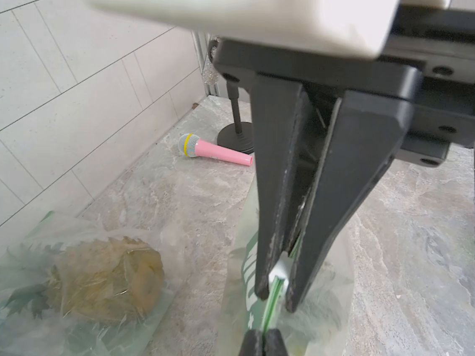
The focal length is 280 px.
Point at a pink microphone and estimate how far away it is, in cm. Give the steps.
Position in the image: (193, 145)
Opposite edges: (180, 141), (242, 164)
Size in the image = sqrt((242 - 180)^2 + (164 - 141)^2) = 66 px
Actual size ≈ 15.2 cm
Depth = focal length * actual size / size in the image = 280 * 15.2 / 66 = 64.5 cm
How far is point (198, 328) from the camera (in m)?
0.41
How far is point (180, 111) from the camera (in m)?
0.78
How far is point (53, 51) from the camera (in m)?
0.47
